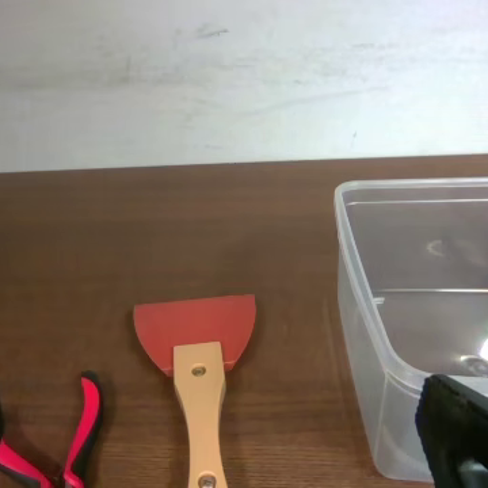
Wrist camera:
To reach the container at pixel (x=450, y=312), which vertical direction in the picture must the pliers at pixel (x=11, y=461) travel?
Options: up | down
up

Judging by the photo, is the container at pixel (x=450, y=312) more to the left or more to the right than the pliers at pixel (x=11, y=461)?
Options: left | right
right

